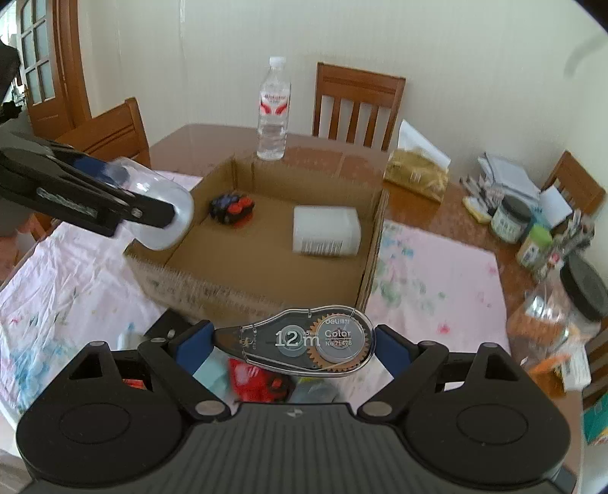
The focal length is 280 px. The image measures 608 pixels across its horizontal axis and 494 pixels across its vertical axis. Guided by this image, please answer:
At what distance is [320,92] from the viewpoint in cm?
108.4

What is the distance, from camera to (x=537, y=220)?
39.4 cm

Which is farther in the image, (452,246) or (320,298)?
(452,246)

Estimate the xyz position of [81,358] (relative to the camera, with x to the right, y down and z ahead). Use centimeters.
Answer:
(-6.9, 3.2, 6.8)

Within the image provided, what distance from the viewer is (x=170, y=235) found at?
0.603 feet

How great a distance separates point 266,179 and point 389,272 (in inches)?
9.31

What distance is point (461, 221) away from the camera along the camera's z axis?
477 millimetres

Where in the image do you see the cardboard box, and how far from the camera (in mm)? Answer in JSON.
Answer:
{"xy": [266, 289], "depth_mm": 324}

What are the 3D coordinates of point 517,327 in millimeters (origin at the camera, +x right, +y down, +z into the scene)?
(307, 92, 293)

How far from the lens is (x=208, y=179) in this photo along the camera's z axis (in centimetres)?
38.6

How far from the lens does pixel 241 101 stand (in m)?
1.261

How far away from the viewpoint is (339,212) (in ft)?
1.192

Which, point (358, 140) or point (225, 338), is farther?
point (358, 140)

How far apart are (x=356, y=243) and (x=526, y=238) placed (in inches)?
14.10

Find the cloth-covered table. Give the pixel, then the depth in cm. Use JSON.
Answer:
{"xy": [437, 289], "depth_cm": 35.6}

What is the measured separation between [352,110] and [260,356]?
1253 mm

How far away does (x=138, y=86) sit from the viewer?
1.284 meters

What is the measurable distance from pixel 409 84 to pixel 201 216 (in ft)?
3.719

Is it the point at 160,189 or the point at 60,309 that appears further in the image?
the point at 60,309

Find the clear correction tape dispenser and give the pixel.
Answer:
(304,342)
